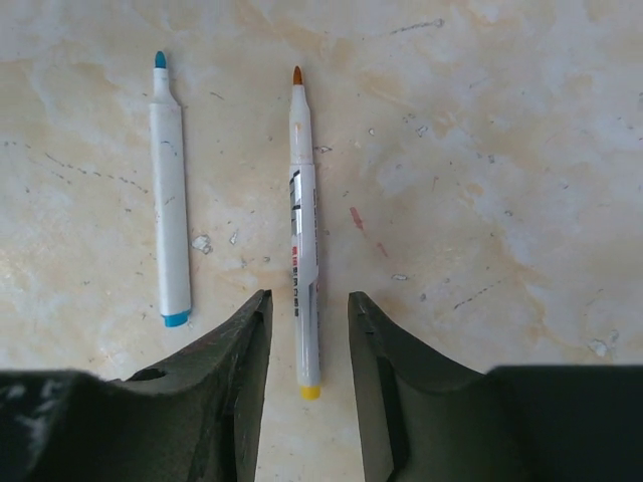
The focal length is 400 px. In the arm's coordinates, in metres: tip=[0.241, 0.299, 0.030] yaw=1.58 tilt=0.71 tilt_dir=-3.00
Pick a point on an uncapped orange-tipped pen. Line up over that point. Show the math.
Uncapped orange-tipped pen: pixel (302, 221)
Going straight down, the gripper lands at: (314, 291)
Gap right in the image ≈ -0.005 m
Gap up in the image ≈ 0.028 m
Image right, in the arm's axes = (cos(yaw), sin(yaw)) = (cos(1.58), sin(1.58)) = (-0.009, 1.000)
Image up, in the arm's axes = (-sin(yaw), cos(yaw)) = (-1.000, -0.009)
Move = gap right × image right + gap up × image up = -0.005 × (-0.009, 1.000) + 0.028 × (-1.000, -0.009) = (-0.028, -0.005) m
Goal = tip + move = (0.241, 0.299) + (-0.028, -0.005) = (0.213, 0.294) m
Length of the move = √((-0.028)² + (-0.005)²) = 0.028 m
Lined up already (within 0.02 m)? 0.028 ≥ 0.02, so no
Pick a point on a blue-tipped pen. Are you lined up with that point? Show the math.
Blue-tipped pen: pixel (169, 201)
Going straight down, the gripper lands at: (314, 291)
Gap right in the image ≈ -0.060 m
Gap up in the image ≈ 0.035 m
Image right, in the arm's axes = (cos(yaw), sin(yaw)) = (cos(1.58), sin(1.58)) = (-0.009, 1.000)
Image up, in the arm's axes = (-sin(yaw), cos(yaw)) = (-1.000, -0.009)
Move = gap right × image right + gap up × image up = -0.060 × (-0.009, 1.000) + 0.035 × (-1.000, -0.009) = (-0.034, -0.060) m
Goal = tip + move = (0.241, 0.299) + (-0.034, -0.060) = (0.207, 0.239) m
Length of the move = √((-0.034)² + (-0.060)²) = 0.069 m
Lined up (within 0.02 m)? 0.069 ≥ 0.02, so no
